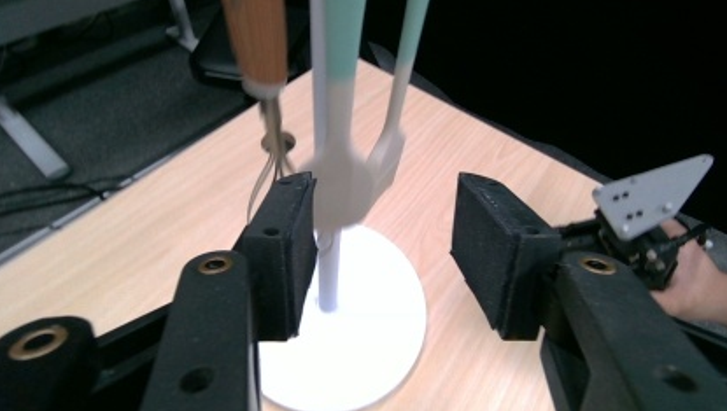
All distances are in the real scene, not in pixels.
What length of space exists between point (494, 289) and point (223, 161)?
19.28 inches

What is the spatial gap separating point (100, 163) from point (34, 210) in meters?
0.236

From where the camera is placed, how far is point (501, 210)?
0.293ft

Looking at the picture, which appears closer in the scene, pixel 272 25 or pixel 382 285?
pixel 272 25

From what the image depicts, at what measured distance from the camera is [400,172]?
0.534 metres

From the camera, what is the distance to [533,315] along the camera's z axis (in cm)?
8.5

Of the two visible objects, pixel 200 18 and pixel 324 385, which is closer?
pixel 324 385

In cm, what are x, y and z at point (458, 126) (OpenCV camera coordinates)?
(15.0, -12.5, 60.3)

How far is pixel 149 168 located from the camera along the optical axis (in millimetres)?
1292

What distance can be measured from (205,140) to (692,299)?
57.7 centimetres

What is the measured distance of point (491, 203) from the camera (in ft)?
0.304

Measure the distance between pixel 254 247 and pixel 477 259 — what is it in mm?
56

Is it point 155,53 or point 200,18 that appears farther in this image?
point 200,18

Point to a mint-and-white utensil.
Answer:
(340, 179)

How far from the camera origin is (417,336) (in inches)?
15.26

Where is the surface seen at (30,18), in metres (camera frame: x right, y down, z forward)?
(-1.120, -0.631, 1.264)

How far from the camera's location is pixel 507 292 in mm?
84

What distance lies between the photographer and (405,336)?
38.7cm
